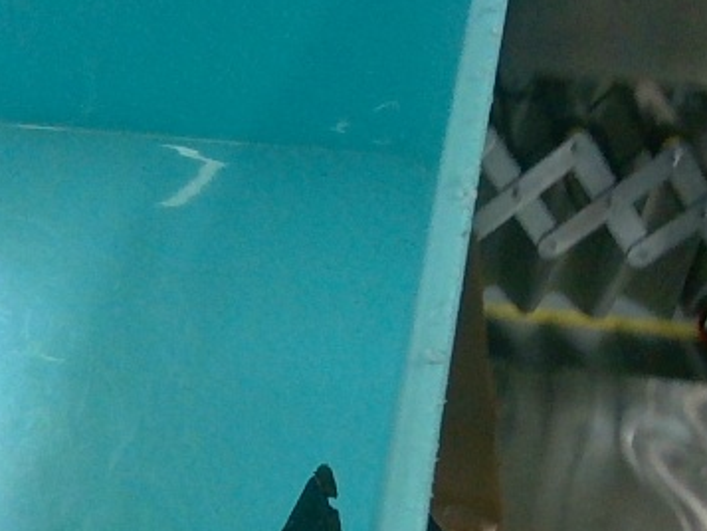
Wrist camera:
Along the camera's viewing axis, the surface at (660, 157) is 1073 mm out.
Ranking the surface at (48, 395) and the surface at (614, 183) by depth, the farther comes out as the surface at (614, 183).
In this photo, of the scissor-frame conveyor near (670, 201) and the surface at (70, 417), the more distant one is the scissor-frame conveyor near (670, 201).
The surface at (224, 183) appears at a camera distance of 192 mm.
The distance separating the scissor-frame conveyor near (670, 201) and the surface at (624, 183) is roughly 76 mm.
